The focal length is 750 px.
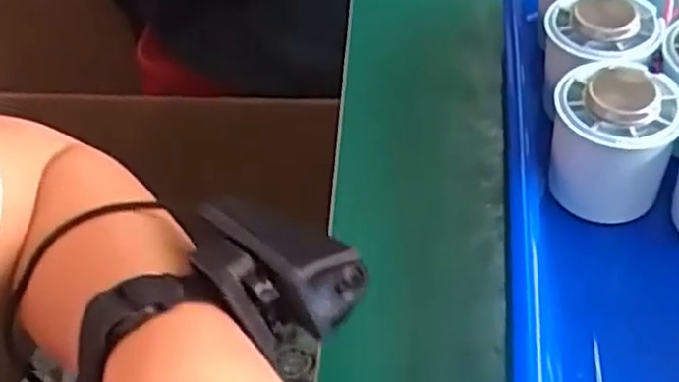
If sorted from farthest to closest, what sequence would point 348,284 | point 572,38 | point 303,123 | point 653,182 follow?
point 303,123
point 572,38
point 653,182
point 348,284

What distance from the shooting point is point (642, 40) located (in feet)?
1.085

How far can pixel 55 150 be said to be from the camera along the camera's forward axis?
36.3 centimetres

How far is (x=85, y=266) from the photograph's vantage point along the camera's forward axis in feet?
1.047

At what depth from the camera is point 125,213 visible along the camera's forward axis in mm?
317

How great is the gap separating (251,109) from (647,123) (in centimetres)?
62.9

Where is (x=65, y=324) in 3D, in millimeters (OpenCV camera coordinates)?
(-117, 58, 337)

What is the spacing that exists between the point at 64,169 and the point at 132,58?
81.4 centimetres

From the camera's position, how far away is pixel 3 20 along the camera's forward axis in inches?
46.54

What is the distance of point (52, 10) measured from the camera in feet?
3.697

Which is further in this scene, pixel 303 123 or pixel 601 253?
pixel 303 123

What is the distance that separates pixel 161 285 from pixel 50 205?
114 mm

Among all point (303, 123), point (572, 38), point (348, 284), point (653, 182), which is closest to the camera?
point (348, 284)

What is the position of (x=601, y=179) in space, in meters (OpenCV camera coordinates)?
(0.111, -0.005, 0.307)

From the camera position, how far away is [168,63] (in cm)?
96.5

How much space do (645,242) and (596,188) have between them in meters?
0.040

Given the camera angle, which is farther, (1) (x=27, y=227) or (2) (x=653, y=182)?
(1) (x=27, y=227)

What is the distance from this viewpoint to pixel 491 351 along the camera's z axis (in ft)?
0.981

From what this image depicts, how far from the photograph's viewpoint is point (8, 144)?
0.352m

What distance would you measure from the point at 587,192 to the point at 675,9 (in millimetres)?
108

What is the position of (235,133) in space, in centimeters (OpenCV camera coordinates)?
(-11.9, -6.7, 89.6)

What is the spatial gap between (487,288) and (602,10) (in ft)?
0.469

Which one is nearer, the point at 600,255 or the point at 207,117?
the point at 600,255
